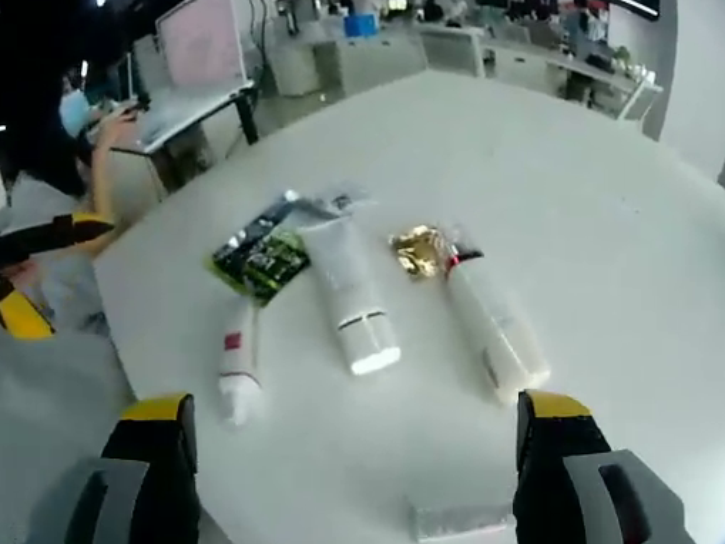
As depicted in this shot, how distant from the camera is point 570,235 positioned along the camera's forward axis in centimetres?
30.7

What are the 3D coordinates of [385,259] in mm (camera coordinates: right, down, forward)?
(24, -12, 312)

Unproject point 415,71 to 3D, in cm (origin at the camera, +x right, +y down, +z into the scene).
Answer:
(43.4, -159.8, 201.0)

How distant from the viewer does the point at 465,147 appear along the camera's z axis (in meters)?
0.47

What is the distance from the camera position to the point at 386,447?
0.19 meters

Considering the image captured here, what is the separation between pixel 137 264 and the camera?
35.9cm

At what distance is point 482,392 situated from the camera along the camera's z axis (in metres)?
0.21

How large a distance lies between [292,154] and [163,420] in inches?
20.24

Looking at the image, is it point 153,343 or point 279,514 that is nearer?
point 279,514

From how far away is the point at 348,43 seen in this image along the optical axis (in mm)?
2200

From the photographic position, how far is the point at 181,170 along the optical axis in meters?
1.55

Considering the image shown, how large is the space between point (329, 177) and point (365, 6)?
10.881ft

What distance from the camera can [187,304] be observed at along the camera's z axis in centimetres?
29.8

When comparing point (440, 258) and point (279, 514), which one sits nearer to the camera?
point (279, 514)

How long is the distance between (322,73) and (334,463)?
3.81 metres

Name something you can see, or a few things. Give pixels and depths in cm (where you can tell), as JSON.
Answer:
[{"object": "red band", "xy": [453, 262]}, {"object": "green-black sachet", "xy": [262, 261], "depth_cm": 32.5}, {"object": "gold packet", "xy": [416, 249], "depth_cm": 31.1}, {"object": "open laptop", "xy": [200, 50], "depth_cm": 45.5}]

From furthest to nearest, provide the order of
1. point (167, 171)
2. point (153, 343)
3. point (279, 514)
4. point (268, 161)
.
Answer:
1. point (167, 171)
2. point (268, 161)
3. point (153, 343)
4. point (279, 514)

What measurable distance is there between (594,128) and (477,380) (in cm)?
75.5
